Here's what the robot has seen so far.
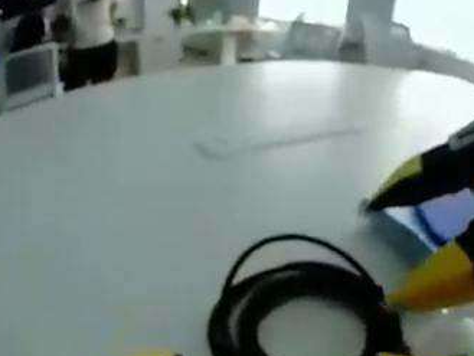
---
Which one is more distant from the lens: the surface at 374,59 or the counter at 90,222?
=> The surface at 374,59.
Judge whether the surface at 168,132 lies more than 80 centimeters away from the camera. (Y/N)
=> N.
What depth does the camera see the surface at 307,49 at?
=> Approximately 257.2 centimeters.
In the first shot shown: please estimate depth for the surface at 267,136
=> Approximately 42.2 centimeters.
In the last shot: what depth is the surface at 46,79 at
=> Approximately 179.3 centimeters.
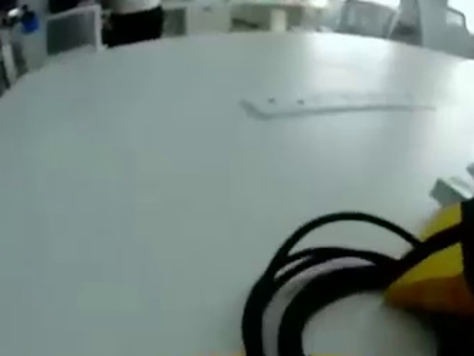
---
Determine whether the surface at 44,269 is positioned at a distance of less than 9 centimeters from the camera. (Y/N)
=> N.
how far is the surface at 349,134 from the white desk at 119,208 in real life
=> Approximately 21.8 centimeters.
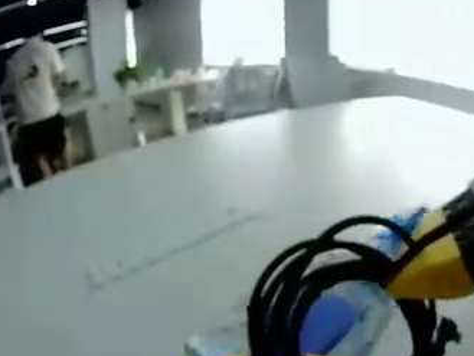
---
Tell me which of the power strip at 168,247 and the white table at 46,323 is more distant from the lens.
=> The power strip.
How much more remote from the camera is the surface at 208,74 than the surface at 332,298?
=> Approximately 309.1 centimeters.
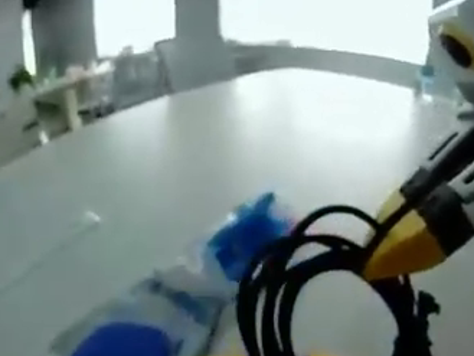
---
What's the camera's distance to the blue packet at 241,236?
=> Approximately 33.9 centimeters.
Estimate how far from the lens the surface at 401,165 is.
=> Approximately 55.0 centimeters.
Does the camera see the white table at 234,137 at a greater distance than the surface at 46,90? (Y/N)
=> N.
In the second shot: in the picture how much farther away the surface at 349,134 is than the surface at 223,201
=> Approximately 8.3 centimeters.
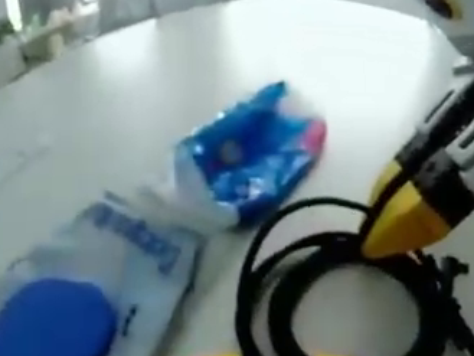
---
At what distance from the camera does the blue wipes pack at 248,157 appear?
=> Approximately 22.5 centimeters.
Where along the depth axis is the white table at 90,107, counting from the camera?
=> Approximately 37.5 centimeters.
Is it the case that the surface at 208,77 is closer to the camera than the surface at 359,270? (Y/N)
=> N.
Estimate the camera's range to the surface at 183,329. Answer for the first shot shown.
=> Approximately 16.9 centimeters.
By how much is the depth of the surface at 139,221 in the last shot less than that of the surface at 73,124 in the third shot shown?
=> 254.8 centimeters.
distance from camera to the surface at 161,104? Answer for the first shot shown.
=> Approximately 56.2 centimeters.
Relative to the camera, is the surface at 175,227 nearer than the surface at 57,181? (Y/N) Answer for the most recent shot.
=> Y.
